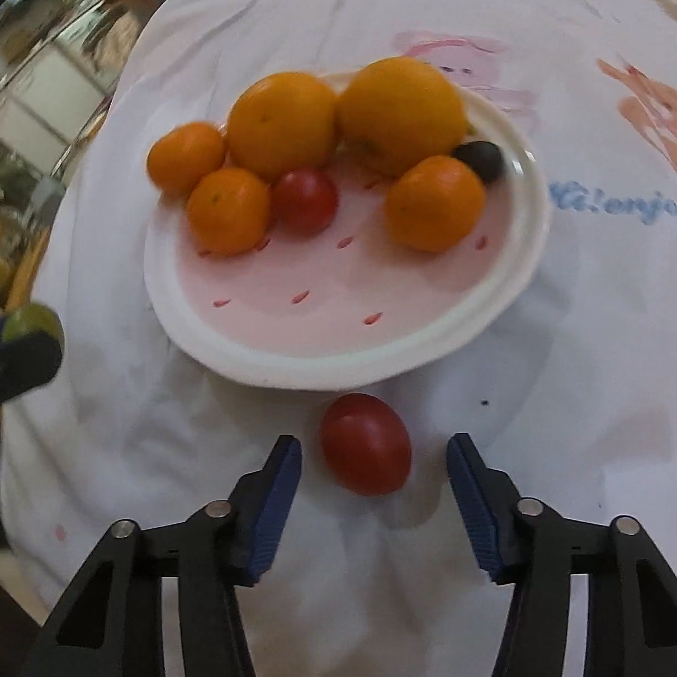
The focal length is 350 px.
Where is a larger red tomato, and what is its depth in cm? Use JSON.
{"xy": [366, 445], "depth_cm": 11.4}
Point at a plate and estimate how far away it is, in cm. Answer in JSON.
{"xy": [288, 364], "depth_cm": 12.4}
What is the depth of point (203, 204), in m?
0.13
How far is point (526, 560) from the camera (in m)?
0.06
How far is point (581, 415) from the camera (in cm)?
11.3
